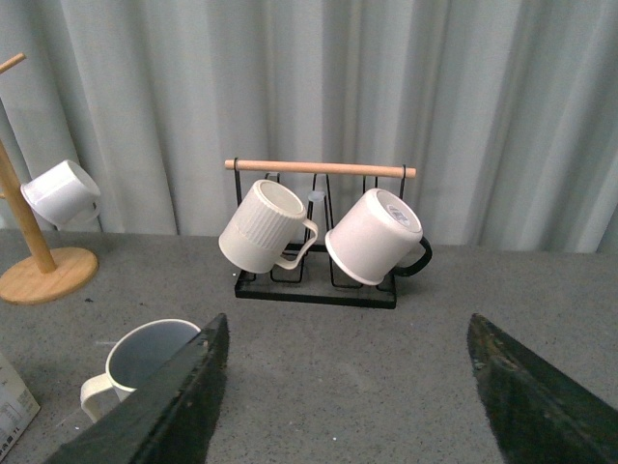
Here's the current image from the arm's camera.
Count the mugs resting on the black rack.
There are two mugs on the black rack.

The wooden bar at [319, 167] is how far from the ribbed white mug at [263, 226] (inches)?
4.5 in

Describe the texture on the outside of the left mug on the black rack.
Vertical ribs

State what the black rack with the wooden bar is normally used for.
Holding or drying mugs

